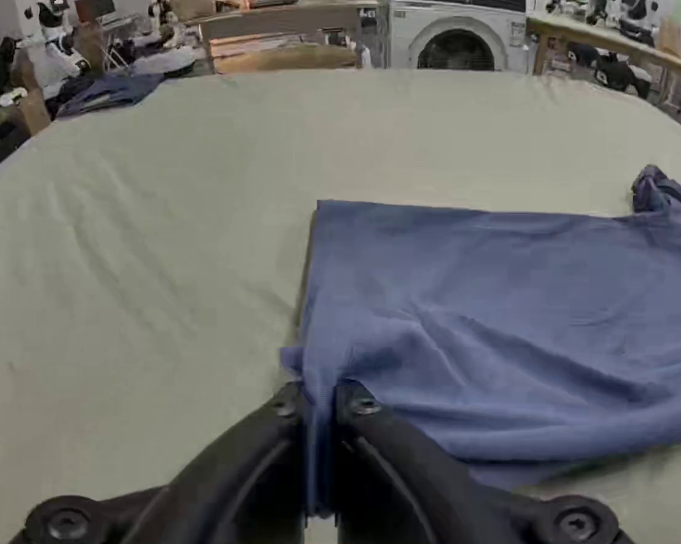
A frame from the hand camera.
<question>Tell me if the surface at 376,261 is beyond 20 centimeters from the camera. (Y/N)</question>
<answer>Y</answer>
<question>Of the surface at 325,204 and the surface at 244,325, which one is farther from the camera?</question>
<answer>surface at 325,204</answer>
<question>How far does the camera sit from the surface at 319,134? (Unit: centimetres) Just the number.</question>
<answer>54.1</answer>
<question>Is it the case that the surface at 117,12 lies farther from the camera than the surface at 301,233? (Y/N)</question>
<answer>Y</answer>
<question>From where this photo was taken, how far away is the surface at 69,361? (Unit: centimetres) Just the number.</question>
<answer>24.4</answer>
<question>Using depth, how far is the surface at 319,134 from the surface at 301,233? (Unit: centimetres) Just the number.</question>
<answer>25.4</answer>
